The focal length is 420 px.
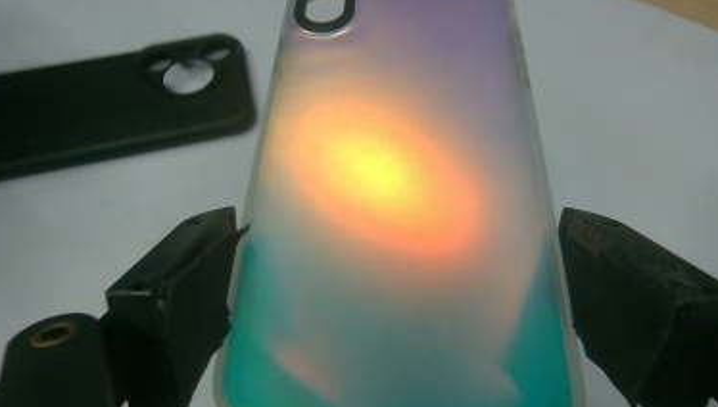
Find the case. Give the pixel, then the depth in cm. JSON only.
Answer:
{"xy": [398, 219], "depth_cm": 8.8}

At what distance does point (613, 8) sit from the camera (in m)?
0.294

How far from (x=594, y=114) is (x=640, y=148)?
0.031m

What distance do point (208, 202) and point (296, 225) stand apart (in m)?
0.135

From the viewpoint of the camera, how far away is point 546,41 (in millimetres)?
275

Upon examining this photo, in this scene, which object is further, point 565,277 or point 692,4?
point 692,4

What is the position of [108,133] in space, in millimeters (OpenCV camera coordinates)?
(-133, -37, 218)

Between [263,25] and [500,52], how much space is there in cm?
21.5

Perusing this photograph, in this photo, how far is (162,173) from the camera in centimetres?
21.7

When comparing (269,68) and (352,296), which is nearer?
(352,296)

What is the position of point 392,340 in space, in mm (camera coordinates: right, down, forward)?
(6, 26, 79)

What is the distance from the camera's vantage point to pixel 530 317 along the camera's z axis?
79 millimetres

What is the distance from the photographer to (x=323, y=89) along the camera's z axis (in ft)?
0.340

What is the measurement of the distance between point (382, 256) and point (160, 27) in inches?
10.64

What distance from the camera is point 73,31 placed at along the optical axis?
27.5 cm

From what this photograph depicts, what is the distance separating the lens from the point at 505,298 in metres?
0.080

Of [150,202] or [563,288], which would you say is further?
[150,202]

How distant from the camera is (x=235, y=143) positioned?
22.7 centimetres
